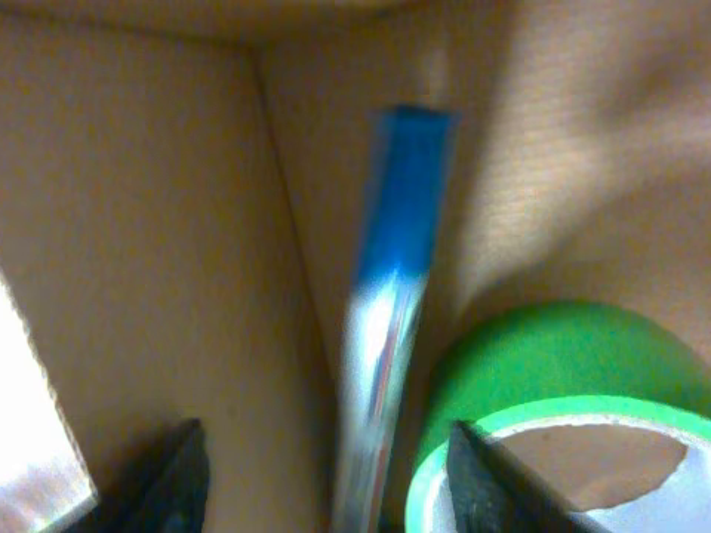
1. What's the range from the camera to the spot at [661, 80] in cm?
Maybe 12.4 centimetres.
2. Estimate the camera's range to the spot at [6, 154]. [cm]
It's roughly 6.5 centimetres from the lens.
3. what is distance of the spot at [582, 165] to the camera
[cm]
13.5 centimetres.
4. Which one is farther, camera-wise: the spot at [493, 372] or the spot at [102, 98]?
That's the spot at [493, 372].
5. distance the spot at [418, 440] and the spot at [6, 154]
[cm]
The distance is about 15.7 centimetres.
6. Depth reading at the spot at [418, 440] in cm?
The camera is 17.8 centimetres from the spot at [418, 440].
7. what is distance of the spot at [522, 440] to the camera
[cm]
Somewhere near 16.8 centimetres.
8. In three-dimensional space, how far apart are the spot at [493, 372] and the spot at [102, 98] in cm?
Somewhere around 11.4 centimetres.
